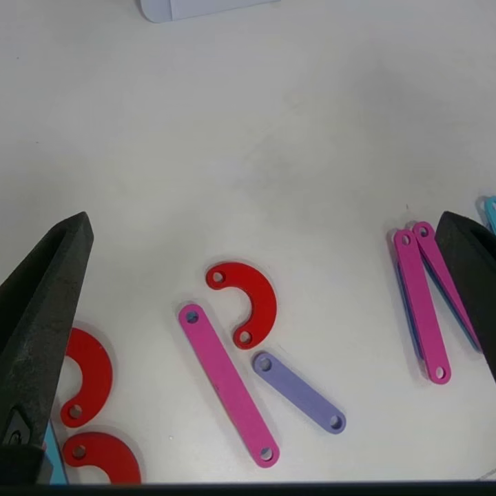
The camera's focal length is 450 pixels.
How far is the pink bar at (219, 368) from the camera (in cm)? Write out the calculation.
True size ≈ 13.2 cm
Edge pixels: (185, 306), (272, 465)
Size in pixels = √((272 − 185)² + (465 − 306)²) = 181 px
Depth = focal length × true size ÷ size in pixels = 450 × 13.2 ÷ 181 = 32.8 cm
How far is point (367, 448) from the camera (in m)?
0.346
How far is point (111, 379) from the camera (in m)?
0.314
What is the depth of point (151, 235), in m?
0.348
